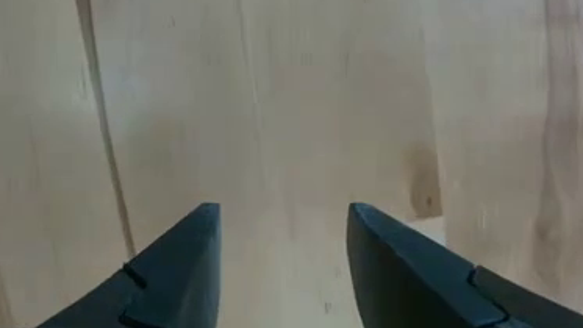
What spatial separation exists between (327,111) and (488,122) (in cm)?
4.5

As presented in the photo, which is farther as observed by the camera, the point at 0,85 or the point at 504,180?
the point at 504,180

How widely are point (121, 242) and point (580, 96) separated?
0.131m

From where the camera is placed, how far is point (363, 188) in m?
0.140

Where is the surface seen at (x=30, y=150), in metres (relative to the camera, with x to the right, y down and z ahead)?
(-0.066, -0.003, 0.124)

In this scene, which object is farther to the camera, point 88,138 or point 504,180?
point 504,180

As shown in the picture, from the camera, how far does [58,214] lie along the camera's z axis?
127 mm

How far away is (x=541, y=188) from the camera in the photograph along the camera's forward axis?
14.9cm

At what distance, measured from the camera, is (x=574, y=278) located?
0.155m

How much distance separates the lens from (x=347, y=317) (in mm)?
146

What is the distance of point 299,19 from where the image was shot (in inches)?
5.10

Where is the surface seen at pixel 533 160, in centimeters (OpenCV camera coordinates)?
(6.7, -0.1, 14.7)

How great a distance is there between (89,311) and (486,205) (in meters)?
0.117

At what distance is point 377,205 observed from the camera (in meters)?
0.142

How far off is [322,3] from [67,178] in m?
0.079

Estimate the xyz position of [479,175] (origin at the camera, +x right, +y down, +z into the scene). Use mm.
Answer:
(51, 3, 145)

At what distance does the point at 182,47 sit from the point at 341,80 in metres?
0.042

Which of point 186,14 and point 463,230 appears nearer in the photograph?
point 186,14

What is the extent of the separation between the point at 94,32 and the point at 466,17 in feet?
0.315

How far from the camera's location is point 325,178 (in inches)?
5.43

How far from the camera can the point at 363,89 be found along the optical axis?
0.445 ft
